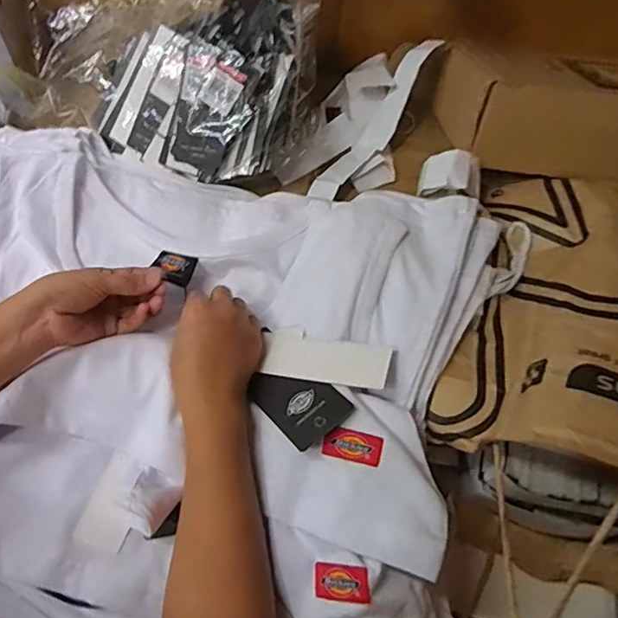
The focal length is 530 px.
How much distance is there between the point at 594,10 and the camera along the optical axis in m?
0.58

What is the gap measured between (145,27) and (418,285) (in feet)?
1.23

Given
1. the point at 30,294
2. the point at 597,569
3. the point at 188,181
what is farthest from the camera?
the point at 188,181

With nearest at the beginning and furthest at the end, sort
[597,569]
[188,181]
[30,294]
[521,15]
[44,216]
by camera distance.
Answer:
[30,294], [597,569], [44,216], [188,181], [521,15]

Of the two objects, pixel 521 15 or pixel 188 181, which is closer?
pixel 188 181

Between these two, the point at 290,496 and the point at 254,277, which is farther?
the point at 254,277

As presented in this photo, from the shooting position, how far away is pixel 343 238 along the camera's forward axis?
45.4 centimetres

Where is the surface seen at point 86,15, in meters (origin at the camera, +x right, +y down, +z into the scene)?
(-0.235, -0.311, 0.527)

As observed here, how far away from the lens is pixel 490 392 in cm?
39.5

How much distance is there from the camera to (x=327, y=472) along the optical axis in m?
0.37

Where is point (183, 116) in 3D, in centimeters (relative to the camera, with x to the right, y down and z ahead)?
(-12.6, -19.2, 51.1)

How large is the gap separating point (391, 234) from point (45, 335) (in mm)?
281

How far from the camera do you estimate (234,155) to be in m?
0.53

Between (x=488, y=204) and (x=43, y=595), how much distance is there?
18.87 inches

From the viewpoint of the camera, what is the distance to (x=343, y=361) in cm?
40.7

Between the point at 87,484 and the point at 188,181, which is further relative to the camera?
the point at 188,181

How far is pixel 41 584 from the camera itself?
1.165ft

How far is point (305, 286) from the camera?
1.480 feet

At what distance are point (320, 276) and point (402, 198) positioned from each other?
10.0 centimetres

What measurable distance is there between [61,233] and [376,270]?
296 mm

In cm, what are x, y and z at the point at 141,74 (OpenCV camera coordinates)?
(-17.0, -23.8, 51.3)

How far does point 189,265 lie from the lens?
46.0cm

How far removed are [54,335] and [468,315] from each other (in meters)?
0.31
